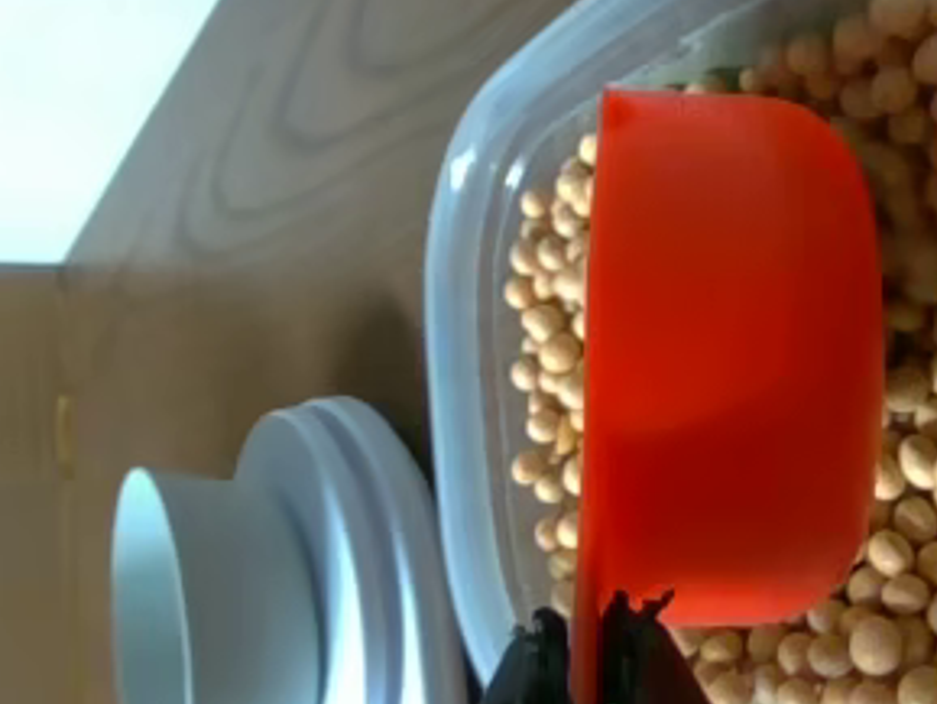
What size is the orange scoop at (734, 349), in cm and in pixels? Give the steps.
Real size ≈ 5.9 cm
Edges: (723, 620), (745, 98)
Size in pixels = sqrt((745 - 723)^2 + (620 - 98)^2) = 522 px
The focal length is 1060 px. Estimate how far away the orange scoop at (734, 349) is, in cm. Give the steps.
Distance = focal length * real size / size in pixels = 1060 * 5.9 / 522 = 12.0 cm
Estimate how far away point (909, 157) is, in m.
0.135
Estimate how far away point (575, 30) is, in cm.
15.6
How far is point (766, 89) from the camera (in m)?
0.148
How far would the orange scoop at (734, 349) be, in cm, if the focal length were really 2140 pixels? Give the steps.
Distance = focal length * real size / size in pixels = 2140 * 5.9 / 522 = 24.2 cm
